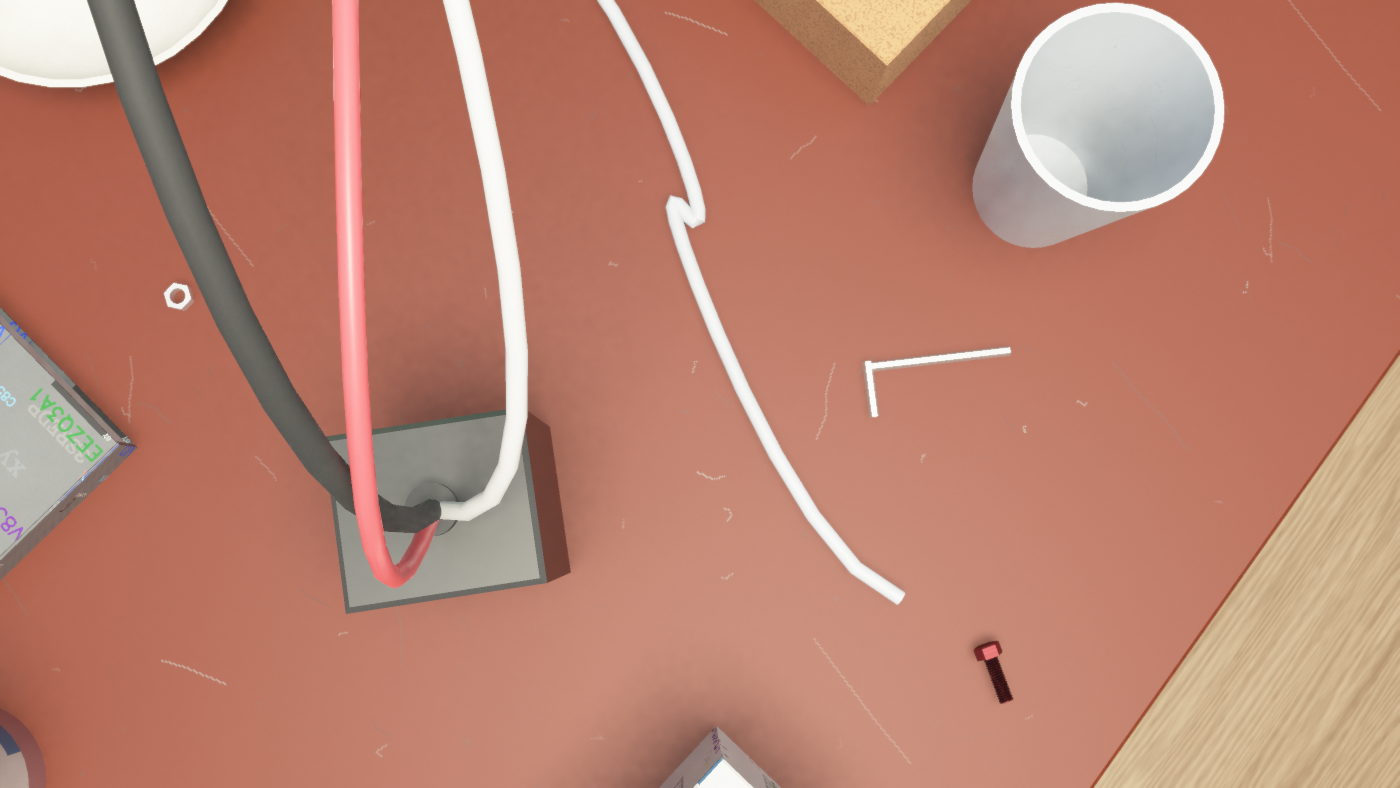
how far is the nut at (172, 293) from the bolt at (994, 669) in real life
In millimeters, please. 360
230 millimetres: is the nut at (172, 293) farther than that from the camera? Yes or no? yes
How far is point (110, 664) from where the picture was taken? In millimeters, please. 558
Guess how far the hex key at (921, 361) is from the lens. In millimeters, please. 569
Let me check the distance from the hex key at (921, 361) to point (475, 642). In millimeters, please. 210
Range to the bolt at (994, 669)? In millimeters, please. 555
How far apart are point (1089, 42) and point (711, 325) in real space, point to point? In millimeters, please. 178
How far is point (711, 325) from me, looking through this camera? In millimeters, please. 568
